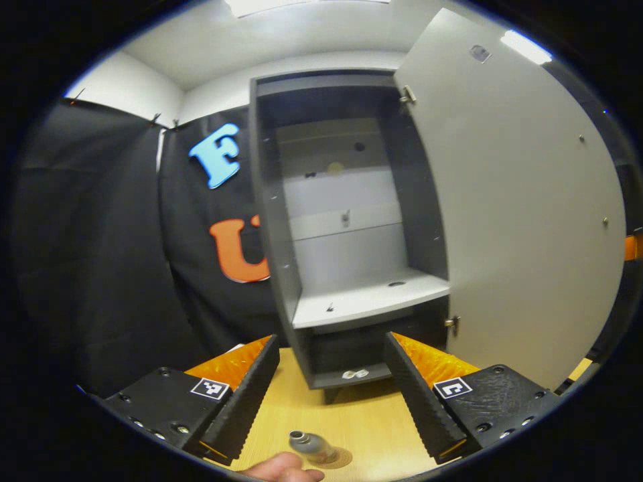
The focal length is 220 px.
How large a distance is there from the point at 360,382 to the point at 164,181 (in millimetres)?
1176

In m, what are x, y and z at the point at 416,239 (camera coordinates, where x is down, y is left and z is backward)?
(-0.006, -0.265, -0.559)

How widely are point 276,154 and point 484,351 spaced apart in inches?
29.55

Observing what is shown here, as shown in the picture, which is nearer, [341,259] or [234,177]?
[341,259]

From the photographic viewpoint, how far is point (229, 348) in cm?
82.0

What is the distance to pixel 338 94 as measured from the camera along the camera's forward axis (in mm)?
439

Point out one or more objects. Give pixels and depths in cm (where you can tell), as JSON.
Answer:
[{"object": "round coaster", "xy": [341, 458]}, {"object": "open cabinet", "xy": [344, 221], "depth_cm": 64.0}, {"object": "silver bottle", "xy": [309, 445]}, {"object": "pale door", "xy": [512, 221], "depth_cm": 19.8}]

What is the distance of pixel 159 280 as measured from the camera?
70.8cm

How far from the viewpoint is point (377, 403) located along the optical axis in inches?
15.44

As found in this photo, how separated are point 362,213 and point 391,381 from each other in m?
0.588

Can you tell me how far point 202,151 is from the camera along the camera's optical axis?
2.720ft

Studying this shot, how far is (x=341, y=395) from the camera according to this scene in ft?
1.491

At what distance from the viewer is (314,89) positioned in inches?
15.70

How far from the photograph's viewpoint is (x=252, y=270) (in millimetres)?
818

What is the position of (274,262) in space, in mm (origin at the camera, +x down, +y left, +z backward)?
(41, 81, -359)

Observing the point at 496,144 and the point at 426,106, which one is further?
the point at 426,106

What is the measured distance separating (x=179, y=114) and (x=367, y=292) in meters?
1.404

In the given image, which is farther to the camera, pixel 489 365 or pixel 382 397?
pixel 382 397
